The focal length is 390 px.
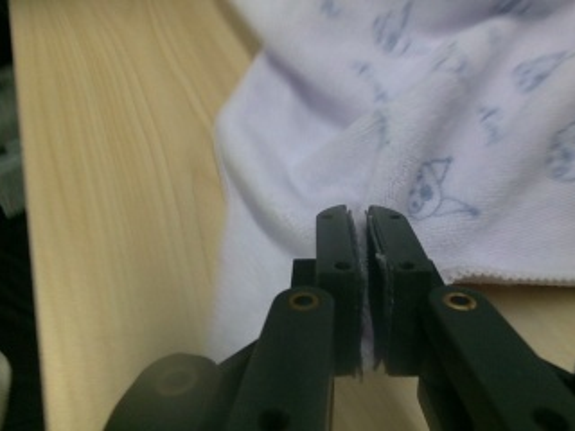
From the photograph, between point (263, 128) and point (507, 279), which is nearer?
point (507, 279)

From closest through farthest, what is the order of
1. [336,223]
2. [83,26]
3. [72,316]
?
[336,223] → [72,316] → [83,26]

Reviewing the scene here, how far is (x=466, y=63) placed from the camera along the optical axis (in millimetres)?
159

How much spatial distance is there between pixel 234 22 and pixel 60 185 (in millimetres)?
133

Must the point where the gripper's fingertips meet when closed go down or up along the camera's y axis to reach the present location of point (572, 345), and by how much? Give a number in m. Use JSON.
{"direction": "down", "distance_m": 0.029}

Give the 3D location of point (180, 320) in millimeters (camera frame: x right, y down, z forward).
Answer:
(-37, 37, 141)

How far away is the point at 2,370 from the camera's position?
22.0cm

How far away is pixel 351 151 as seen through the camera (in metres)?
0.148

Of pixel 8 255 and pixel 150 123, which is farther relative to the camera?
pixel 8 255

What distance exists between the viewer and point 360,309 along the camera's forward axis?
77 mm

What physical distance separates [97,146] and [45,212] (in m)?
0.039

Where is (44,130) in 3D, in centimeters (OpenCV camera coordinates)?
(-12.1, -4.3, 20.5)

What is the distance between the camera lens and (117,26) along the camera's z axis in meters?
0.254

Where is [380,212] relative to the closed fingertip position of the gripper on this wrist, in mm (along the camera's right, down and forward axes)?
(5, -7, -11)

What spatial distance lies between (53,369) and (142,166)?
0.288 ft

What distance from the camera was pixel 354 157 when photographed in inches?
5.73

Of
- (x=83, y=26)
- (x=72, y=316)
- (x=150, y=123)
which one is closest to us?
(x=72, y=316)

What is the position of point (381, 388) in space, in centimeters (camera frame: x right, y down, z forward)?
(2.8, 5.2, 11.5)

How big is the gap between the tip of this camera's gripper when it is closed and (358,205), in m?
0.020

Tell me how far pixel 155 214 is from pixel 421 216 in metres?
0.107

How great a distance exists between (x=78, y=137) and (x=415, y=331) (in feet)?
0.619

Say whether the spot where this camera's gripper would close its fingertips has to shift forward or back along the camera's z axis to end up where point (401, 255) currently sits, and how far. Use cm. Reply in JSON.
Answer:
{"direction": "back", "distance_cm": 3.2}

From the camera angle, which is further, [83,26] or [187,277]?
[83,26]

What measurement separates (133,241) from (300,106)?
9.2 cm

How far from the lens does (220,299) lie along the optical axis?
0.130m

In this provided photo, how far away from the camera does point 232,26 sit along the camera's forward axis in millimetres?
233

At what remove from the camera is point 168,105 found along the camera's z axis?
20.5 centimetres
